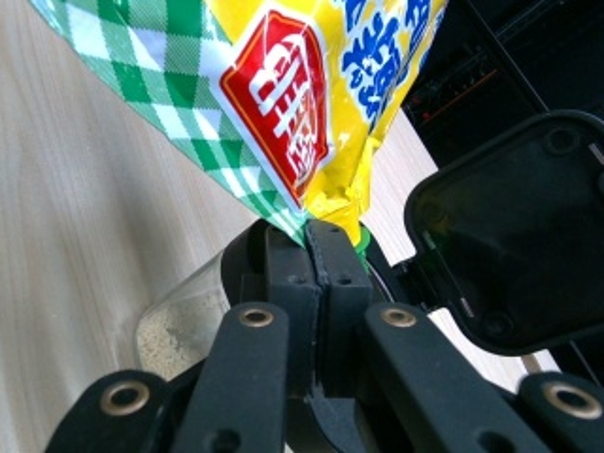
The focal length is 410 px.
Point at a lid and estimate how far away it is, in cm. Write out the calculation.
Position in the image: (540, 238)
Edges: (509, 133), (573, 337)
Size in the image = sqrt((573 - 509)**2 + (337 - 133)**2) = 214 px
Real size ~ 7.4 cm
Depth = focal length * real size / size in the image = 410 * 7.4 / 214 = 14.2 cm
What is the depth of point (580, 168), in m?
0.138
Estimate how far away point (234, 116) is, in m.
0.071
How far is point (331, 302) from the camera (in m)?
0.080
